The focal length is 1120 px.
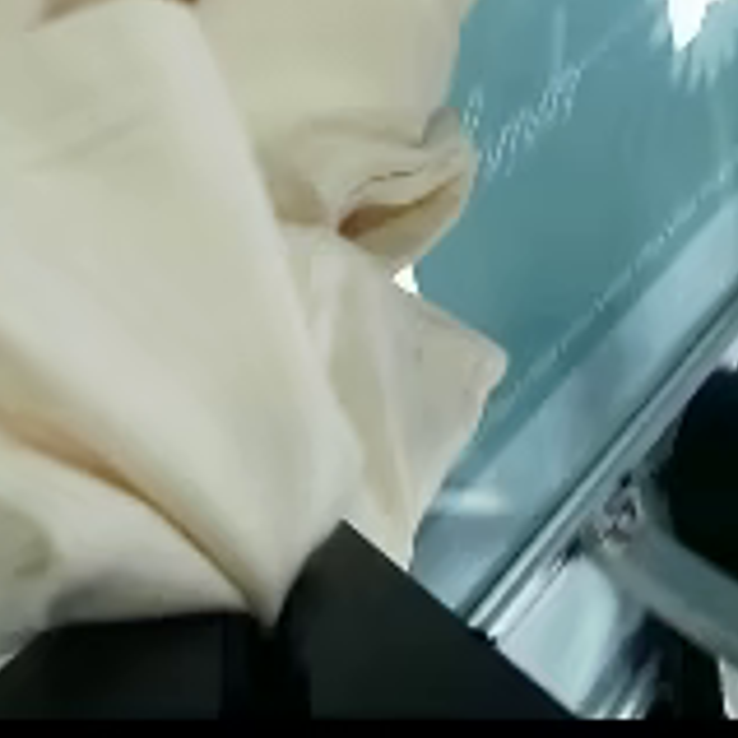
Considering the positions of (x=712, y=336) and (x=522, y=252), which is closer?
(x=522, y=252)

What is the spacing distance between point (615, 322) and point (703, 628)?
15.5 centimetres

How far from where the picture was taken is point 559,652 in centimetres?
58.8

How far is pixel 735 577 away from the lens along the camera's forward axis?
561mm

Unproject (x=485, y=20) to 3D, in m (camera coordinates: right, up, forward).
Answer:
(0.047, 0.142, 0.457)

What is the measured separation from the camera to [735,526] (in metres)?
0.572

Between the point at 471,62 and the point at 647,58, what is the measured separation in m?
0.138

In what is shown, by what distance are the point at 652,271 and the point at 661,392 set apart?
0.218ft

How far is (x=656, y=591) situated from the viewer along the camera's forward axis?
1.829 ft

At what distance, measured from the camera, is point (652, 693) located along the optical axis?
2.152 ft

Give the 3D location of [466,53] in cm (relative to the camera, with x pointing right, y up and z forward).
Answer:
(3.9, 12.8, 45.3)

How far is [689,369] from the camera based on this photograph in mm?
634

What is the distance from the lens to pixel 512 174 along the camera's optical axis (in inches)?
19.54

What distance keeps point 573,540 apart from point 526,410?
0.260 feet

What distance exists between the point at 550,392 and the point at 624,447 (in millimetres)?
68

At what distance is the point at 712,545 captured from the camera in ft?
1.906

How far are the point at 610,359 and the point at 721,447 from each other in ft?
0.240

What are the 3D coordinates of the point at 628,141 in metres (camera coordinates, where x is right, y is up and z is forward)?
(0.128, 0.112, 0.560)

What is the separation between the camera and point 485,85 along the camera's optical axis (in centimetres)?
46.8
